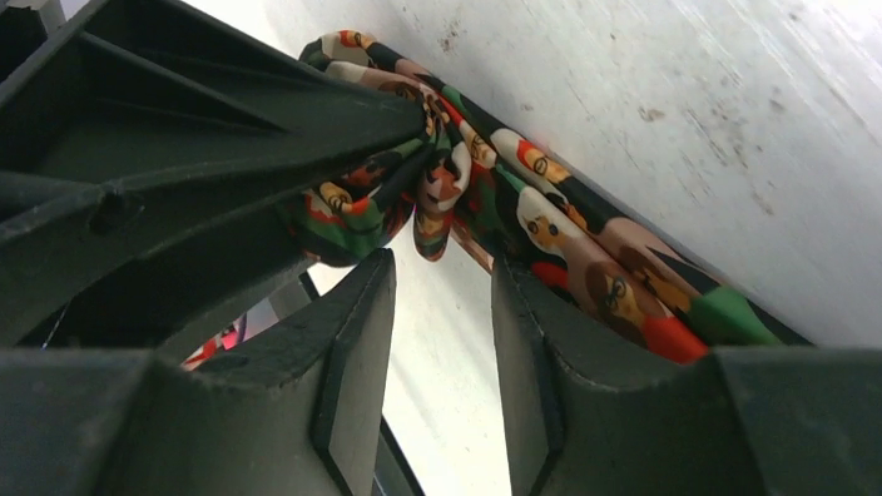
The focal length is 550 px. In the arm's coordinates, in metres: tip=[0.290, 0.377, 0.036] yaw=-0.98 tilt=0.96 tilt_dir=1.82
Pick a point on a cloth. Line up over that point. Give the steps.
Cloth: pixel (470, 179)
Where the gripper would land: (472, 246)
Gap right in the picture ≈ 0.000 m
Gap up in the picture ≈ 0.023 m
Picture right, in the arm's axes = (cos(yaw), sin(yaw)) = (cos(-0.98), sin(-0.98)) = (0.557, -0.830)
Picture up, in the arm's axes = (-sin(yaw), cos(yaw)) = (0.830, 0.557)
Move = gap right × picture right + gap up × picture up = 0.000 × (0.557, -0.830) + 0.023 × (0.830, 0.557) = (0.019, 0.013) m
New position = tip + move = (0.290, 0.377) + (0.019, 0.013) = (0.309, 0.390) m
Distance to move = √(0.019² + 0.013²) = 0.023 m
Lined up to begin with (within 0.02 m)? 0.023 ≥ 0.02, so no
